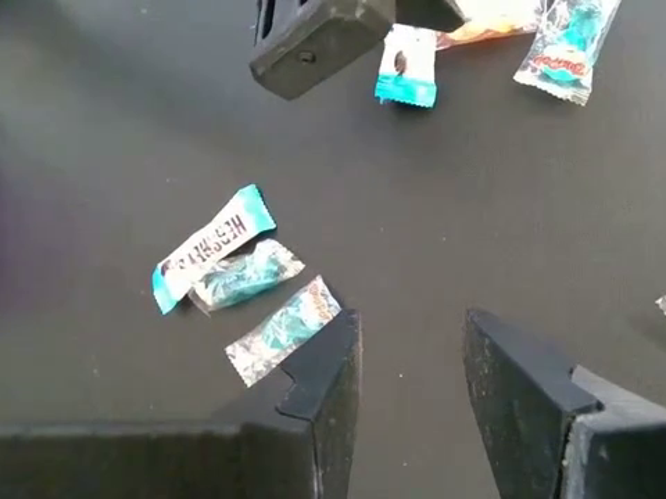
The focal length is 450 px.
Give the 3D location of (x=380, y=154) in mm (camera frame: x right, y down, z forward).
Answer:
(29, -56, 263)

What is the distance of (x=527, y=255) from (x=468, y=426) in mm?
90

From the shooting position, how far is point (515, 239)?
222 mm

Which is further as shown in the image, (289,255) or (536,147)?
(289,255)

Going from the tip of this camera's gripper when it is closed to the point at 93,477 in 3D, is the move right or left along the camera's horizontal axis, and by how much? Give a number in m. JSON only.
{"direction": "left", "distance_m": 0.040}

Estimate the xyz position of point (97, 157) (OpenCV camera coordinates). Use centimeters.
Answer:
(-18.1, -7.2, 36.4)

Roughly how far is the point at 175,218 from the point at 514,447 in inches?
11.35

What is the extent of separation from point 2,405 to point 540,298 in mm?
391

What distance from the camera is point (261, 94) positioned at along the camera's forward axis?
30.8cm

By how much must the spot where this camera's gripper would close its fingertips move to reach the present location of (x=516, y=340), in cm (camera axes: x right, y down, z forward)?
(1.4, -0.1, -2.6)

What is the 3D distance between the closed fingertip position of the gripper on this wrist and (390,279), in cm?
14.0

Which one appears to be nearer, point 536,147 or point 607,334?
point 607,334

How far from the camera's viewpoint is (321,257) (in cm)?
26.8

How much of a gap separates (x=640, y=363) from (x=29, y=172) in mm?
455

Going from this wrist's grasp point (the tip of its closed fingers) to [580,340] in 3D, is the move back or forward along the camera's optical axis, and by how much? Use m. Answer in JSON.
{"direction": "forward", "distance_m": 0.094}

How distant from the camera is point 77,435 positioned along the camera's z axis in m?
0.036

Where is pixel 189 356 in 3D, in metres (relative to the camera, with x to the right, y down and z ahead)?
(-0.090, 0.068, 0.295)

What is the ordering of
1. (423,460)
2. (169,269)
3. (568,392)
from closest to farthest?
1. (568,392)
2. (423,460)
3. (169,269)

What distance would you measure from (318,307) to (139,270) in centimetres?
14.6

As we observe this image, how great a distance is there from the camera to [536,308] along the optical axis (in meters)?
0.213

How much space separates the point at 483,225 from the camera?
231 millimetres

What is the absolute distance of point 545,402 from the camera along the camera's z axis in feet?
0.203

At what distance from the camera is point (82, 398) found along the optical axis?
32.7 centimetres

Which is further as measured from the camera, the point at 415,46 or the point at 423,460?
the point at 415,46

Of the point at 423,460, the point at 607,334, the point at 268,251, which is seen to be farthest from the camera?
the point at 268,251

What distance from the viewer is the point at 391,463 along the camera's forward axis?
0.229 m

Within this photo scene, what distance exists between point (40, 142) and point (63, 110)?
0.108 feet
